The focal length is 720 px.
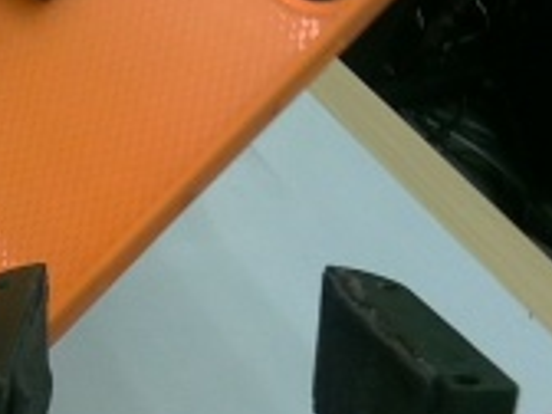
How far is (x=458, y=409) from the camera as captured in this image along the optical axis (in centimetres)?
7.4

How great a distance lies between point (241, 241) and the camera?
1.175ft

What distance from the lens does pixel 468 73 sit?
6.724 feet

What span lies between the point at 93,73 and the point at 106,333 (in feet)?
0.525

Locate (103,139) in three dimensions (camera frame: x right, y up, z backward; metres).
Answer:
(-0.035, 0.014, -0.141)

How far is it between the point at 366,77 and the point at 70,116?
1679mm

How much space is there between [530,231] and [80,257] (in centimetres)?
178.6

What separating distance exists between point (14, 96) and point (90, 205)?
0.028 m

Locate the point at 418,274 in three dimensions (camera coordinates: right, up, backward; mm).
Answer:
(73, -37, -403)

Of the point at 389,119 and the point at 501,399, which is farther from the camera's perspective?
the point at 389,119

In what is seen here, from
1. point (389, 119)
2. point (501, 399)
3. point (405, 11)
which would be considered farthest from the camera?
point (405, 11)

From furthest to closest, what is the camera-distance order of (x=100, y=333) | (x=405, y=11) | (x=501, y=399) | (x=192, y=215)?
1. (x=405, y=11)
2. (x=192, y=215)
3. (x=100, y=333)
4. (x=501, y=399)

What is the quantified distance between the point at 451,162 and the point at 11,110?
1816 mm

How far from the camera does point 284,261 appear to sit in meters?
0.362

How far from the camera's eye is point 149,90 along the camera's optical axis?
0.144 m

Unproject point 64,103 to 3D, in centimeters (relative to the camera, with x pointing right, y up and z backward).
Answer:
(-4.3, 2.1, -14.2)

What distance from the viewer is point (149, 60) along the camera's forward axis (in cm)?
14.6

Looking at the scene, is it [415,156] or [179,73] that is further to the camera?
[415,156]

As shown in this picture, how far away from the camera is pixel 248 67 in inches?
5.82

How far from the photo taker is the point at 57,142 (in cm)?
14.0

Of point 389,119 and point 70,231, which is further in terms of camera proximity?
point 389,119

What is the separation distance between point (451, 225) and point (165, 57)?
14.67 inches

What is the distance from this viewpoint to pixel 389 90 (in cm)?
188.5
